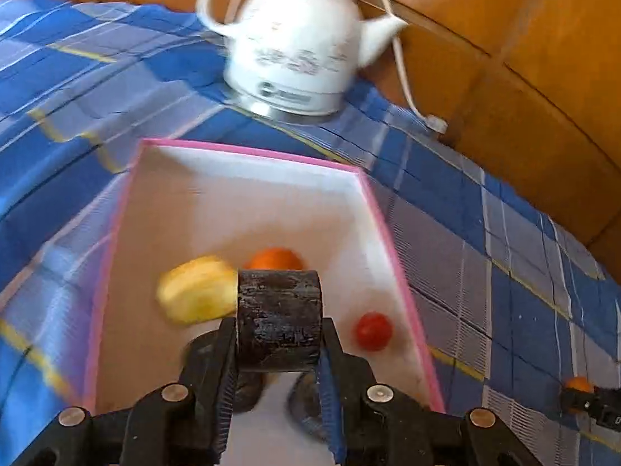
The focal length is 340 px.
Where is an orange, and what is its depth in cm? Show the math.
Pixel: (270, 257)
Endpoints: (251, 258), (301, 258)
Apparent span = 301 - 251 = 50 px
Actual span ≈ 3.0 cm
Depth = focal length · actual span / apparent span = 340 · 3.0 / 50 = 20.4 cm
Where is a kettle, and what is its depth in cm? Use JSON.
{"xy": [297, 42], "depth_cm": 30.6}
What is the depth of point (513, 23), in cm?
33.1
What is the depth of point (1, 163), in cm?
21.9
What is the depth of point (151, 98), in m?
0.323
